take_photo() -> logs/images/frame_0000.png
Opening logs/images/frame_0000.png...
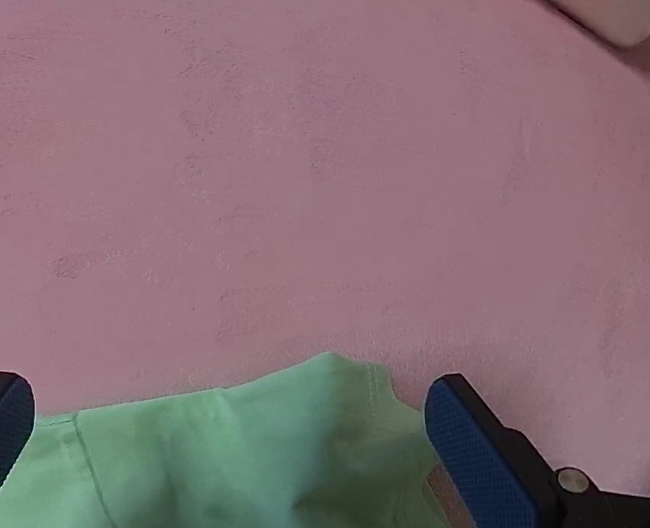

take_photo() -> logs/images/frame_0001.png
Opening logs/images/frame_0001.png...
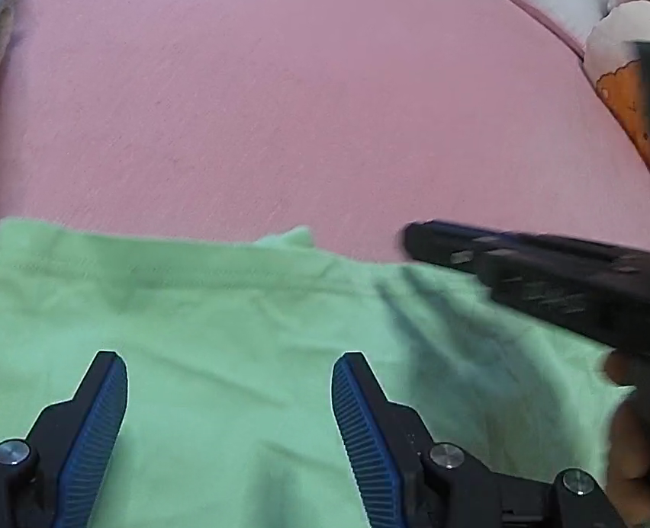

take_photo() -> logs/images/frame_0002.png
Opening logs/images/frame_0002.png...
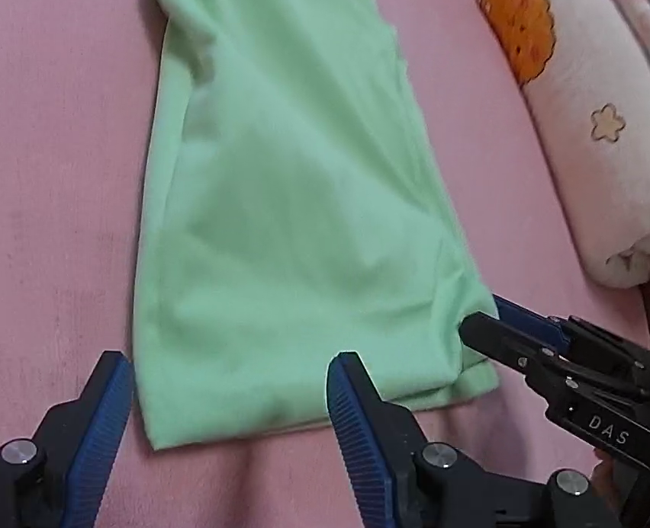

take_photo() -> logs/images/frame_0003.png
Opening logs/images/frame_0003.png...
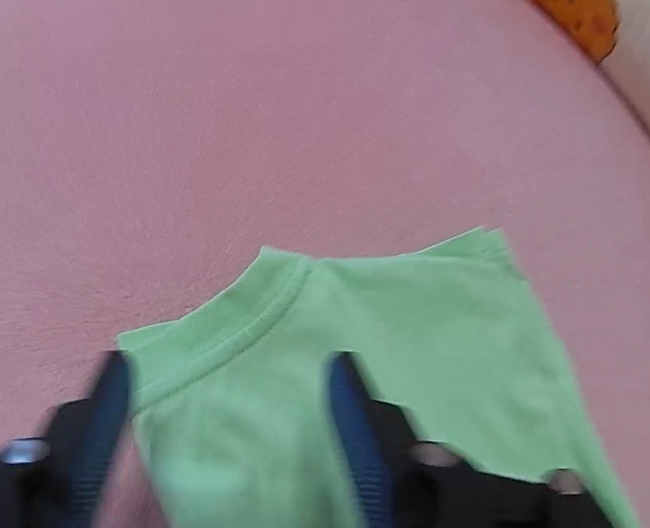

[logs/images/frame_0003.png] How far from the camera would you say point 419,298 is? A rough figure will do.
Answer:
Roughly 22 centimeters from the viewpoint.
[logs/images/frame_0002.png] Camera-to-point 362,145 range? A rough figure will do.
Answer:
Depth: 23 centimeters.
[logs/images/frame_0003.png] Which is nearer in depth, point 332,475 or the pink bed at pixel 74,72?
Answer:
That would be point 332,475.
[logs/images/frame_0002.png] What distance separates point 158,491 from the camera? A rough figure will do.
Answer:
11 centimeters, roughly.
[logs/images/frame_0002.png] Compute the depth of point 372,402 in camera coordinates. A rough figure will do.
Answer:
Roughly 10 centimeters.
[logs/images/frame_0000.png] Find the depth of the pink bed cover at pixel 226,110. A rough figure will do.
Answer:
Somewhere near 18 centimeters.
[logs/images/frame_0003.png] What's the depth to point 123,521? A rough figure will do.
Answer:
13 centimeters from the camera.
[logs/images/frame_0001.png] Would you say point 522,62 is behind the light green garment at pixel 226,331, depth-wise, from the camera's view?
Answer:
yes
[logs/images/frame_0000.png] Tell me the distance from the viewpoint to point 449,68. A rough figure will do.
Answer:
It's 22 centimeters away.
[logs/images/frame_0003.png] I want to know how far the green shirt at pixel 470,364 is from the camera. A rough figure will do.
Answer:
It's 21 centimeters away.
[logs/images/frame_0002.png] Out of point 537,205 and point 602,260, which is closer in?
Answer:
That would be point 537,205.
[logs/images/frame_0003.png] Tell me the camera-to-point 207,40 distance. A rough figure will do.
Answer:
Close to 27 centimeters.
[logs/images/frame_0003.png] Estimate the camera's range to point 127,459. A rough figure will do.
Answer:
Somewhere near 14 centimeters.
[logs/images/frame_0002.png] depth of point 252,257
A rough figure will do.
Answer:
Its depth is about 16 centimeters.
